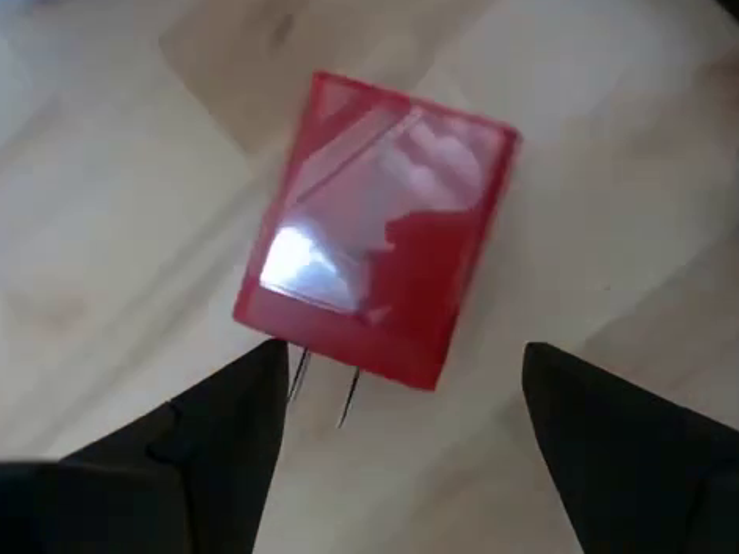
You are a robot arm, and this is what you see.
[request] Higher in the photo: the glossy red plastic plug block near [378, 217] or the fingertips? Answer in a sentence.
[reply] In the photo, the glossy red plastic plug block near [378, 217] appears higher than the fingertips.
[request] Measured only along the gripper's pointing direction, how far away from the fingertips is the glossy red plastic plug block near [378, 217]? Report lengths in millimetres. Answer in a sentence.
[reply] Projected onto the approach axis, the distance from the fingertips to the glossy red plastic plug block near [378, 217] comes to 6 mm.
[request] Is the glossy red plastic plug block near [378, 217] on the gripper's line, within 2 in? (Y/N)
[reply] Y
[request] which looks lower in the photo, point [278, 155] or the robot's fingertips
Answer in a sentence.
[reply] In the photo, the robot's fingertips appear lower than point [278, 155].
